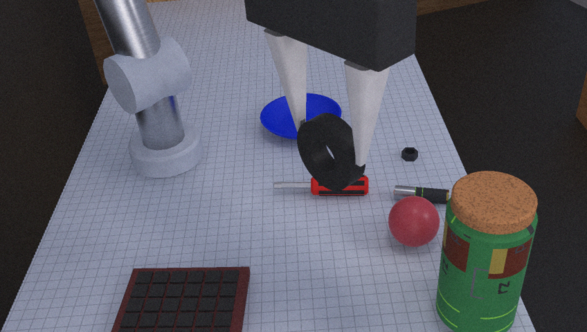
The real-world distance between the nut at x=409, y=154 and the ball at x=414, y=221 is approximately 18 cm.
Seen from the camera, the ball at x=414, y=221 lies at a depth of 64 cm.
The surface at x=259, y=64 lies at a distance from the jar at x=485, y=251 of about 66 cm.
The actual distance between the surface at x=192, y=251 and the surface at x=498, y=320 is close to 34 cm.
